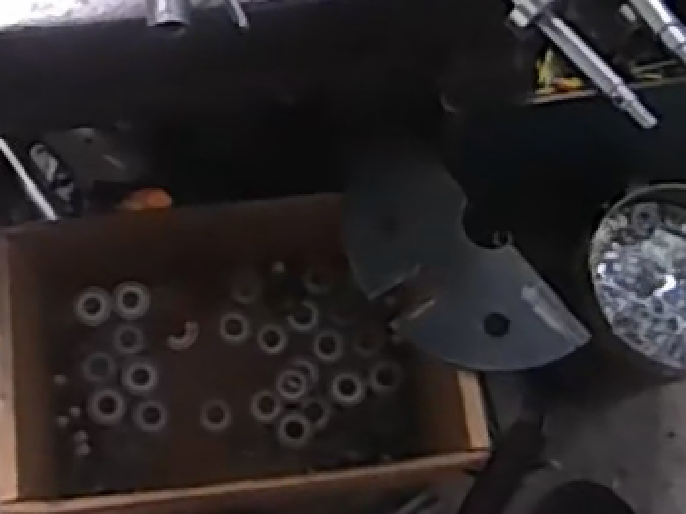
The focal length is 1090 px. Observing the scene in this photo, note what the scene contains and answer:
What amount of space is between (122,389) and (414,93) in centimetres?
34.9

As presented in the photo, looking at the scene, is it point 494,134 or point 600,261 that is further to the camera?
point 494,134

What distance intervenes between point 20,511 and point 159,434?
19.7 cm

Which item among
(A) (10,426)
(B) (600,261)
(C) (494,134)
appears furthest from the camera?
(C) (494,134)

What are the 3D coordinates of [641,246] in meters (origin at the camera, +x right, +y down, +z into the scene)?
(0.210, -0.009, 0.797)

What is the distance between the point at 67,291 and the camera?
2.823ft

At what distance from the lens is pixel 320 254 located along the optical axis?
92.2 centimetres

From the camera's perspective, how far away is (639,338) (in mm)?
773

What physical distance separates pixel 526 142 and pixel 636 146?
0.272 ft

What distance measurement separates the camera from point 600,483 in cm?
93.2

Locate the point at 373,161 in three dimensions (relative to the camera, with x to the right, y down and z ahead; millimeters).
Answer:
(20, -63, 730)

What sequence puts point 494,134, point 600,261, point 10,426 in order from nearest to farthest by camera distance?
1. point 10,426
2. point 600,261
3. point 494,134

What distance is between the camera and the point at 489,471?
920 mm

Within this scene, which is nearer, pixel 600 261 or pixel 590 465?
pixel 600 261

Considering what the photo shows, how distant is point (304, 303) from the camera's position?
916 millimetres

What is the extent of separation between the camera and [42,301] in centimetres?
84.5

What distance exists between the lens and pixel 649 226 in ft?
2.636

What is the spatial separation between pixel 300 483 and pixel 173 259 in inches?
10.33

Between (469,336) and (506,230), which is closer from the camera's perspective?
(469,336)

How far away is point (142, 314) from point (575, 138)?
372 mm

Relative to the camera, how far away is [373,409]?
2.898 feet

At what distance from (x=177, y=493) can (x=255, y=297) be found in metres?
0.242

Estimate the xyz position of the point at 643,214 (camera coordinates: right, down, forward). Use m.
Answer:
(0.214, -0.031, 0.806)
